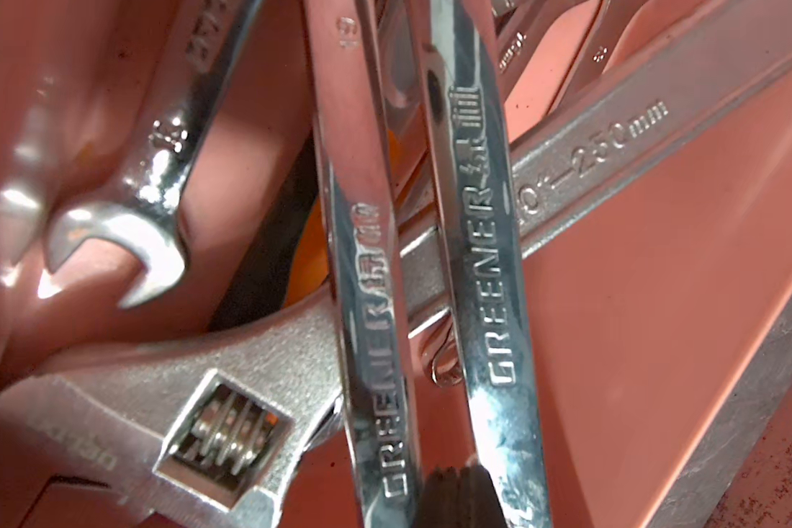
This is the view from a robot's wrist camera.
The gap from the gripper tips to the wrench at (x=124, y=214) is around 90 millimetres.
